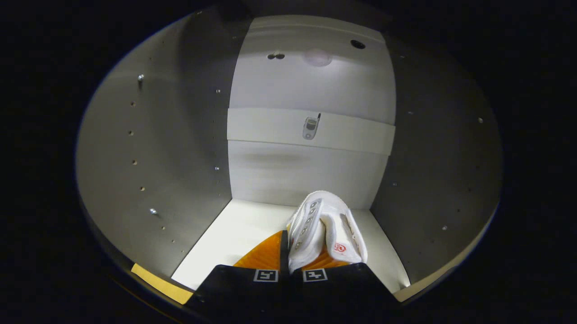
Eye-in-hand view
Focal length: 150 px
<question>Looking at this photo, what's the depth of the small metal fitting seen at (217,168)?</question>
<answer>24.4 centimetres</answer>
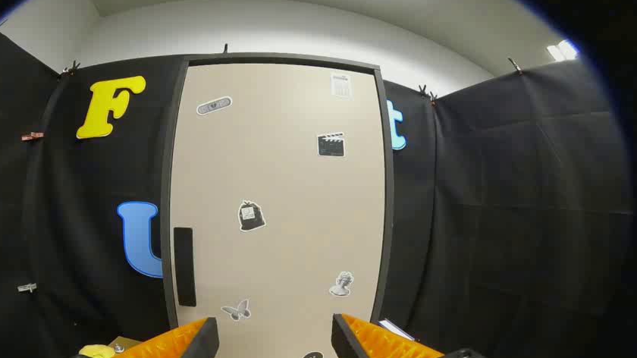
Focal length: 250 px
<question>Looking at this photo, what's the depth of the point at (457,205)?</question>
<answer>91.8 centimetres</answer>
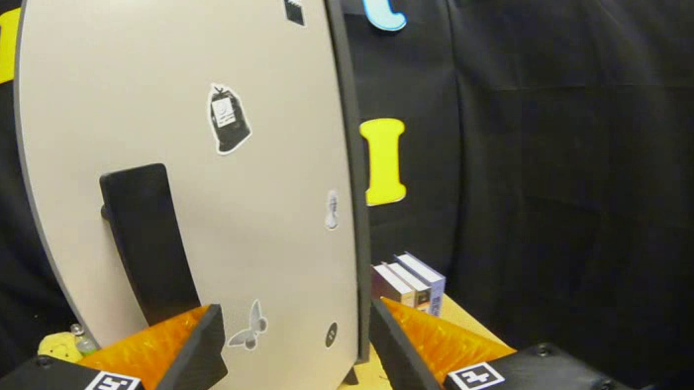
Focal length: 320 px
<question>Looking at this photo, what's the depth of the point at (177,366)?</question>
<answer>8.6 centimetres</answer>
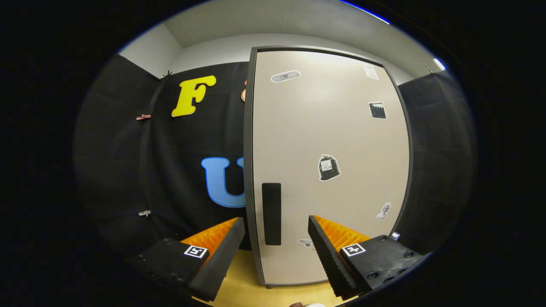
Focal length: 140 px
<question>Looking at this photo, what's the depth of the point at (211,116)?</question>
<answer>67.0 centimetres</answer>
